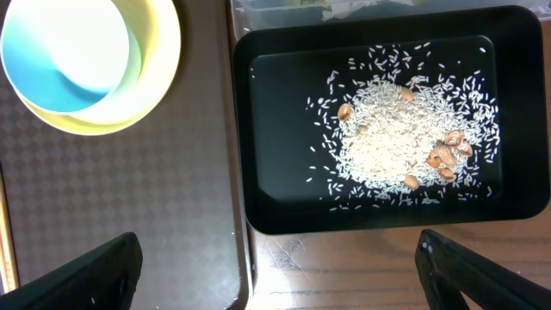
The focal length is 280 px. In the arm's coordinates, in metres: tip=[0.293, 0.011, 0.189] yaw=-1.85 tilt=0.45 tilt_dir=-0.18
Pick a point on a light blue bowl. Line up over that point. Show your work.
Light blue bowl: at (64, 64)
Spot straight below the gripper: (282, 190)
Gap right in the image ≈ -0.231 m
Gap up in the image ≈ 0.131 m
Image right, in the arm's axes = (cos(yaw), sin(yaw)) = (cos(-1.85), sin(-1.85)) = (-0.276, -0.961)
Image up, in the arm's axes = (-sin(yaw), cos(yaw)) = (0.961, -0.276)
Move = gap right × image right + gap up × image up = -0.231 × (-0.276, -0.961) + 0.131 × (0.961, -0.276) = (0.190, 0.186) m
Goal = tip + move = (0.293, 0.011) + (0.190, 0.186) = (0.483, 0.197) m
Length of the move = √(0.190² + 0.186²) = 0.266 m
Lined up already (within 0.02 m)? 0.266 ≥ 0.02, so no
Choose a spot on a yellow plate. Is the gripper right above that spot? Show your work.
Yellow plate: at (150, 15)
Spot straight below the gripper: (282, 190)
Gap right in the image ≈ -0.135 m
Gap up in the image ≈ 0.177 m
Image right, in the arm's axes = (cos(yaw), sin(yaw)) = (cos(-1.85), sin(-1.85)) = (-0.276, -0.961)
Image up, in the arm's axes = (-sin(yaw), cos(yaw)) = (0.961, -0.276)
Move = gap right × image right + gap up × image up = -0.135 × (-0.276, -0.961) + 0.177 × (0.961, -0.276) = (0.207, 0.081) m
Goal = tip + move = (0.293, 0.011) + (0.207, 0.081) = (0.500, 0.092) m
Length of the move = √(0.207² + 0.081²) = 0.222 m
Lined up (within 0.02 m)? 0.222 ≥ 0.02, so no
